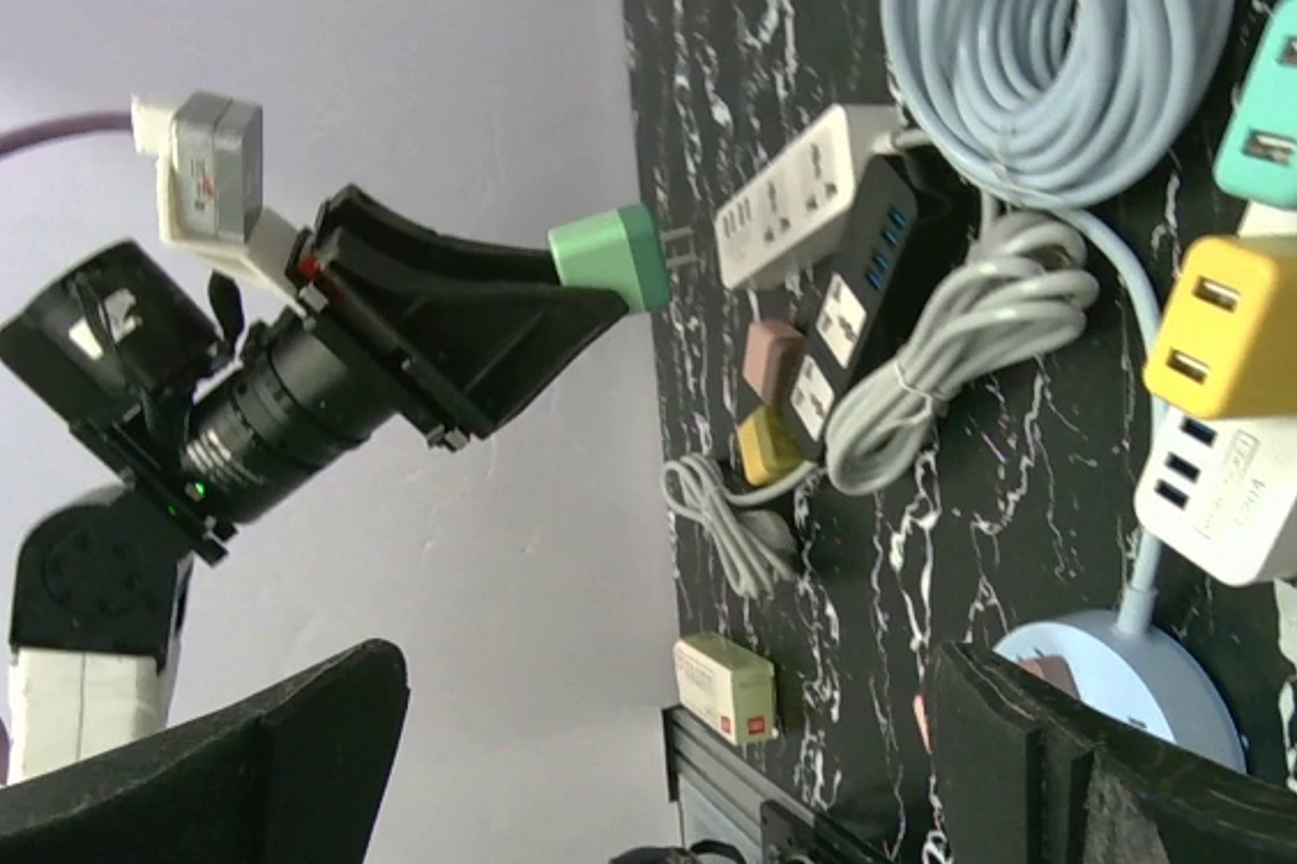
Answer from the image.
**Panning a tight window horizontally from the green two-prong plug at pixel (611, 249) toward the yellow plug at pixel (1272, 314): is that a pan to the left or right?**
Right.

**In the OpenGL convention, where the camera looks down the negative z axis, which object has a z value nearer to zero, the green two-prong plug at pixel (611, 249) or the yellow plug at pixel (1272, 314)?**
The yellow plug.

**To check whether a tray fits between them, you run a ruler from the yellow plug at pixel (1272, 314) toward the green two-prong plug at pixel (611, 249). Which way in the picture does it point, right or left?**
Left.

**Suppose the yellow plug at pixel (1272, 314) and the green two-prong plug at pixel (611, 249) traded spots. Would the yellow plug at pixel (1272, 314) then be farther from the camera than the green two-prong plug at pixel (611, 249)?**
Yes.

